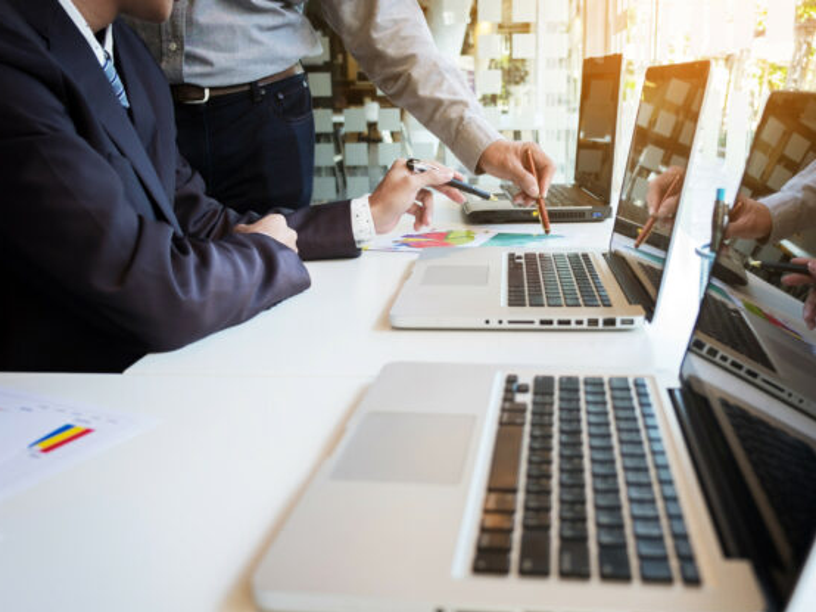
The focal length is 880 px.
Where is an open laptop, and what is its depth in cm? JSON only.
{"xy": [570, 494], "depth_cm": 52.5}
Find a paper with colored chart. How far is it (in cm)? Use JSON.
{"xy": [455, 239], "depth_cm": 120.9}
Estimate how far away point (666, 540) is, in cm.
49.6
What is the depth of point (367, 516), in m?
0.522
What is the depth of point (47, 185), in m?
0.754
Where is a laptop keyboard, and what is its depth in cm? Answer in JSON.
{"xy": [582, 487], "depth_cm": 53.1}
